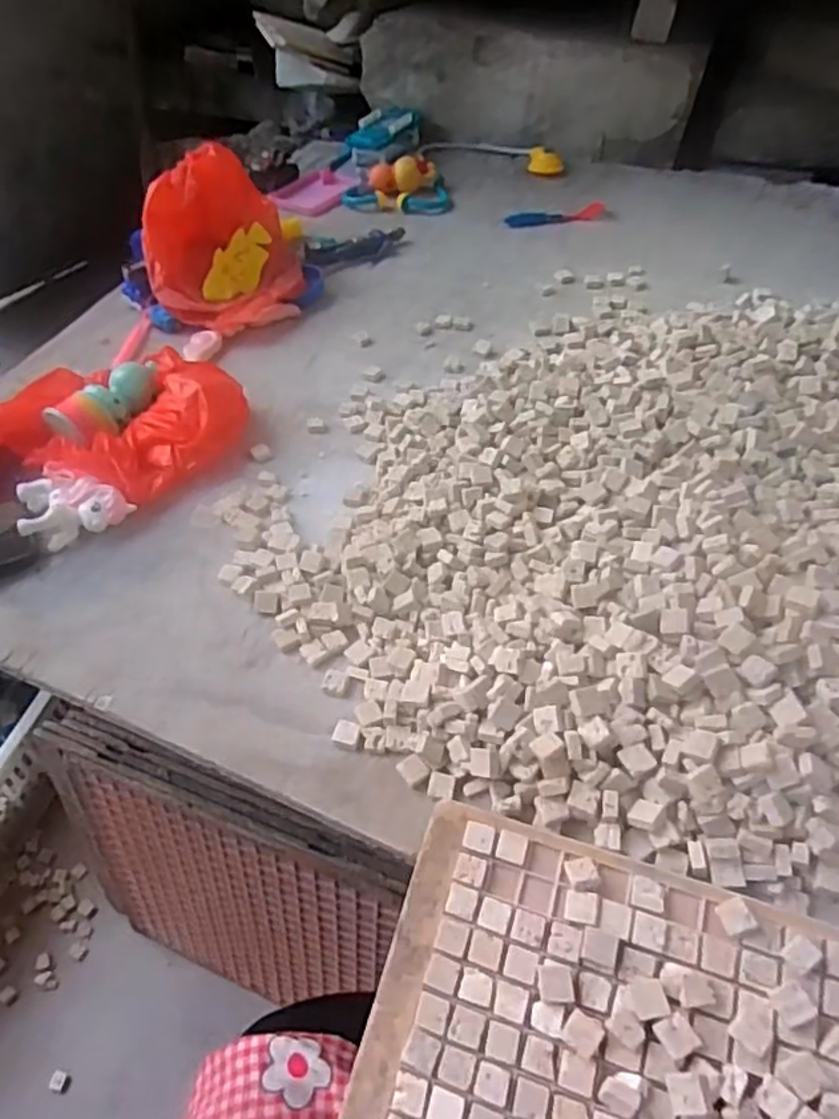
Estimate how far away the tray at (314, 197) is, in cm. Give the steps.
Edges: (283, 212), (346, 177)
Physical size ≈ 10.1 cm
Size in pixels = √((346 − 283)² + (212 − 177)²) = 72 px
Focal length ≈ 750 px
Depth = focal length × physical size ÷ size in pixels = 750 × 10.1 ÷ 72 = 105.2 cm
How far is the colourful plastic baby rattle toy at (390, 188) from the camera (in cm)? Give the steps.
Edges: (342, 194), (452, 200)
Physical size ≈ 14.7 cm
Size in pixels = √((452 − 342)² + (200 − 194)²) = 110 px
Depth = focal length × physical size ÷ size in pixels = 750 × 14.7 ÷ 110 = 100.2 cm
